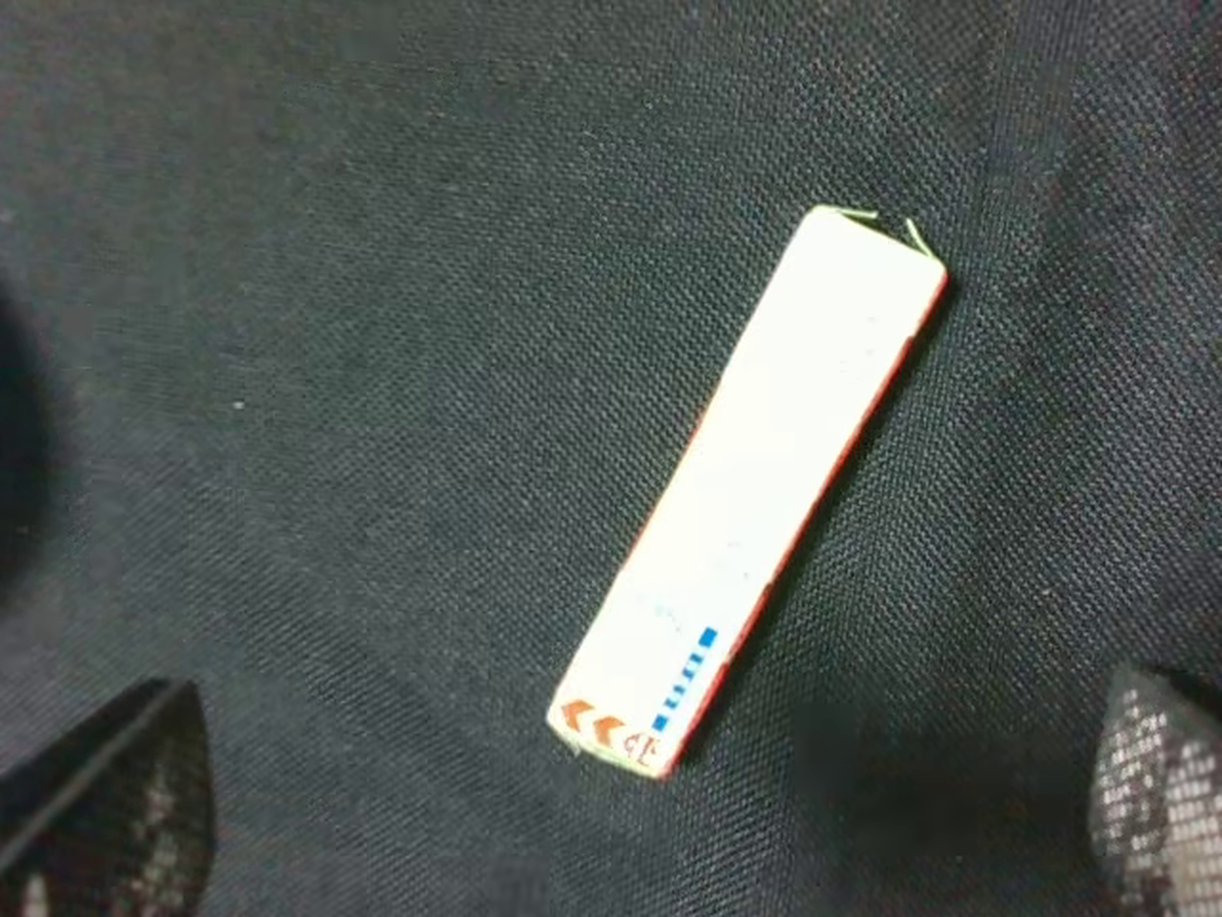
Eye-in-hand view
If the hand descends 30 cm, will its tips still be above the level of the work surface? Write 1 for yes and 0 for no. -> 0
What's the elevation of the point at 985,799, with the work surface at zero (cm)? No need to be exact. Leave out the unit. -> 0
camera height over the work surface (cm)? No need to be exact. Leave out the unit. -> 25
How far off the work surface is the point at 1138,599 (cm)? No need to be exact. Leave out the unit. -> 0
